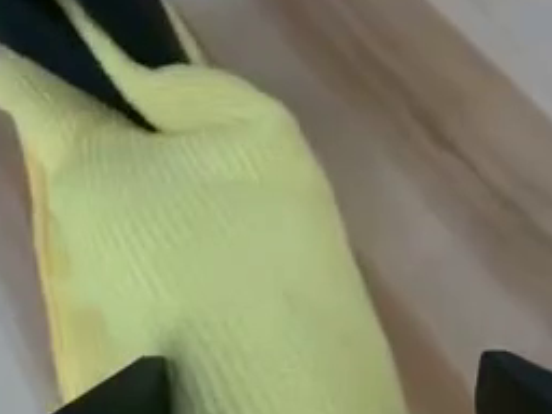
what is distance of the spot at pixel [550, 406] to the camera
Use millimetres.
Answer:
Maybe 83 millimetres.
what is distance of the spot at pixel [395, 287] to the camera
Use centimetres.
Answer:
That's 14.1 centimetres.
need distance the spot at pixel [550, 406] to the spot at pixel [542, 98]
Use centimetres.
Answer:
I get 7.5 centimetres.
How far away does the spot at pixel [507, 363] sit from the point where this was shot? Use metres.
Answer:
That's 0.100 metres.
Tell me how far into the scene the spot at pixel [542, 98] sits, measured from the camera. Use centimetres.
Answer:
Approximately 14.1 centimetres.
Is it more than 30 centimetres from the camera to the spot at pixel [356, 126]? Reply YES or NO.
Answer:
NO.
